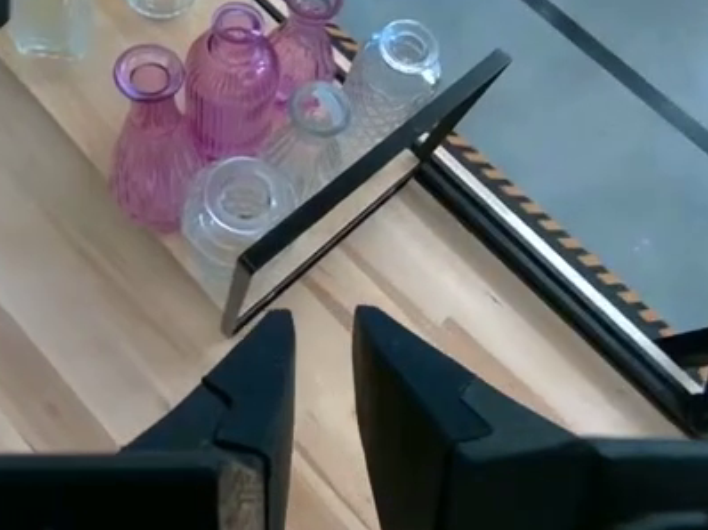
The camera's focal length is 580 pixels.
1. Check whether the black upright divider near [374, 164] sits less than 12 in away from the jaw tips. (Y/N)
Y
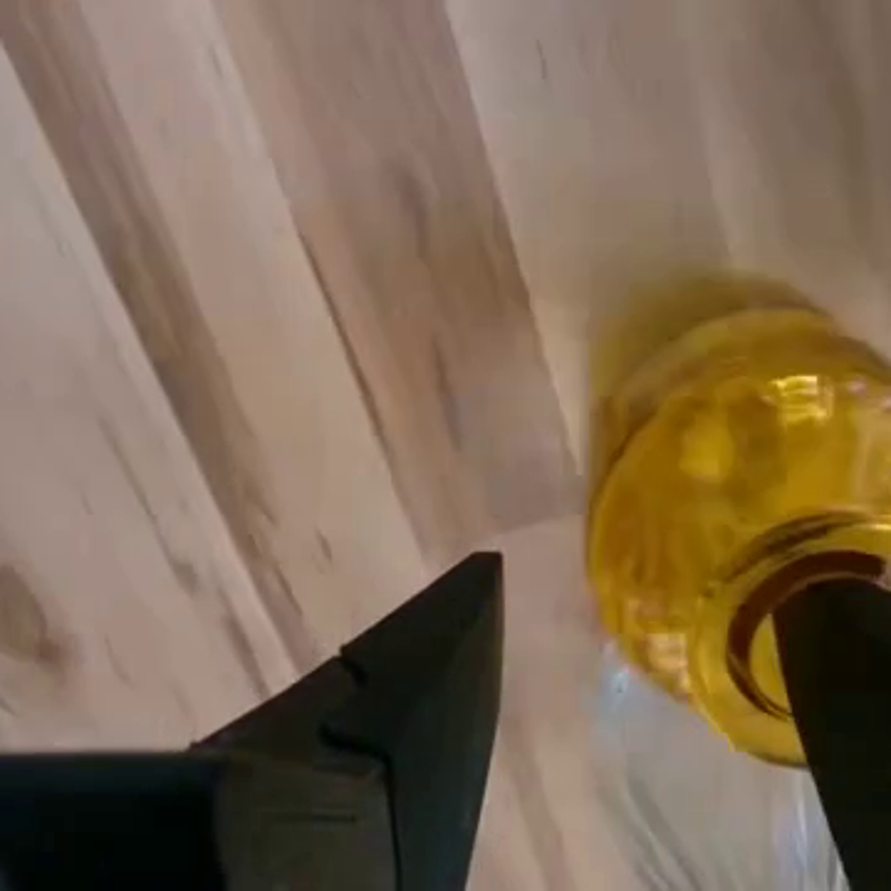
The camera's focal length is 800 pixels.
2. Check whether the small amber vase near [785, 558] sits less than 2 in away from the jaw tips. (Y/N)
Y
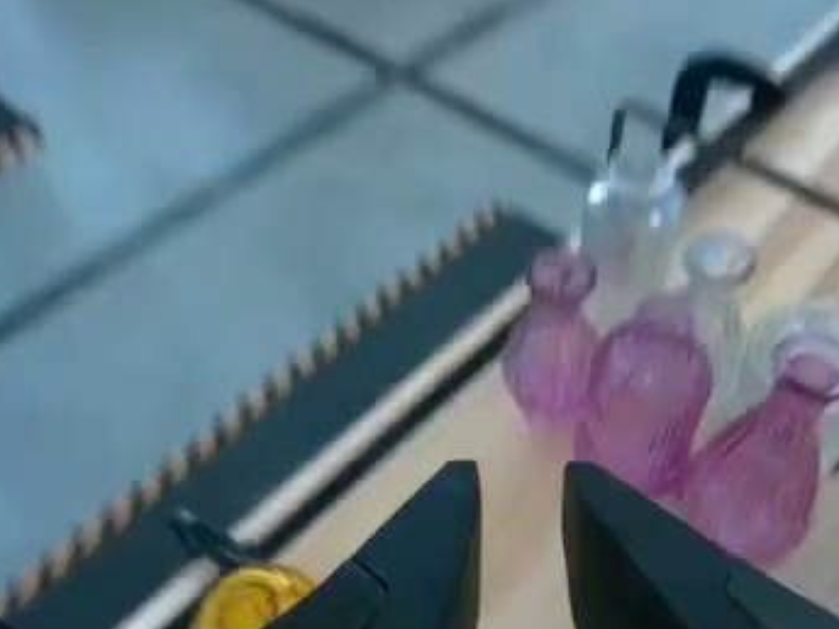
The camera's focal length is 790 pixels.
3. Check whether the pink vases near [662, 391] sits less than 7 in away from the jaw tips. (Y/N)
N
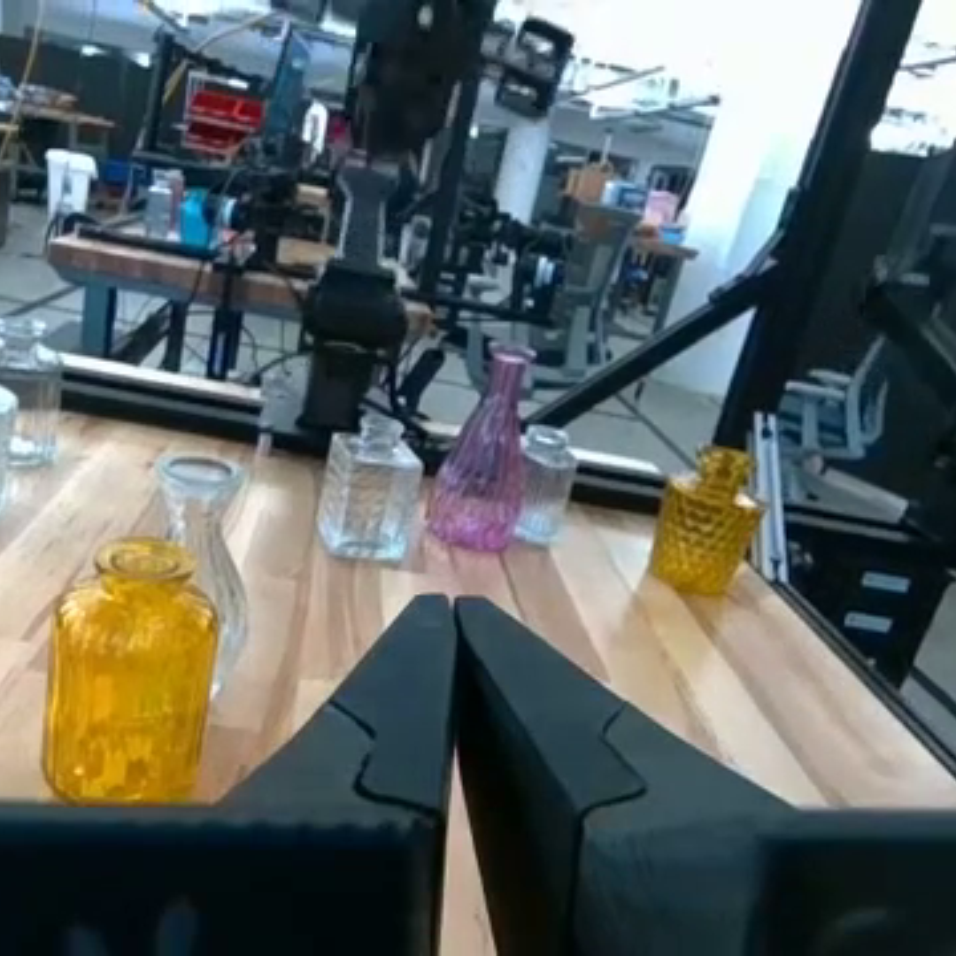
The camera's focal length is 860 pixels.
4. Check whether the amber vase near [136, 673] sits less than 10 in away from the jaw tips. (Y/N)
Y
